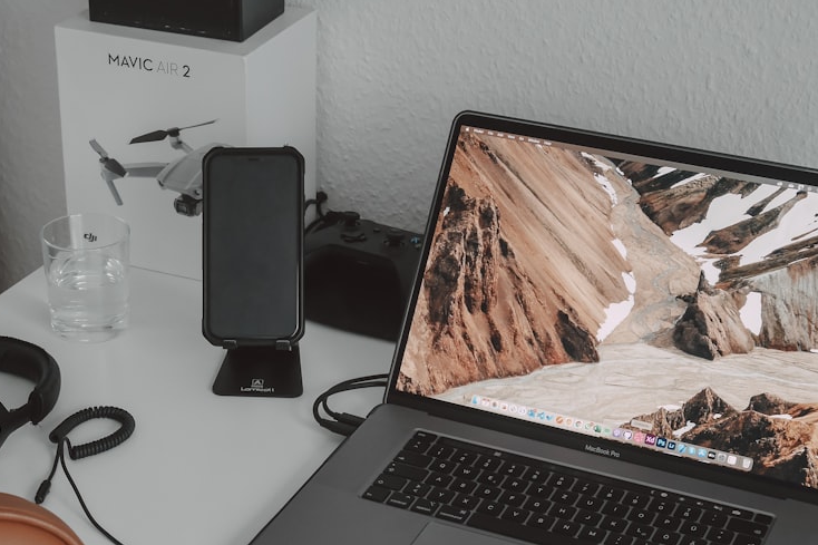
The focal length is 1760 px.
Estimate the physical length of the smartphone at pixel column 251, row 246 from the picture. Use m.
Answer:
0.157 meters.
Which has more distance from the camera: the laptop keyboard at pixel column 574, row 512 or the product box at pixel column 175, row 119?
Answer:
The product box.
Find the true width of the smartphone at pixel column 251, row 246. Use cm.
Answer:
7.8 centimeters.
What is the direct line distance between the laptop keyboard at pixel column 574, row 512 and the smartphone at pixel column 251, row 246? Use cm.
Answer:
35.0 centimeters.
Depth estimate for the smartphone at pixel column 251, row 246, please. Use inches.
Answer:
55.2 inches.
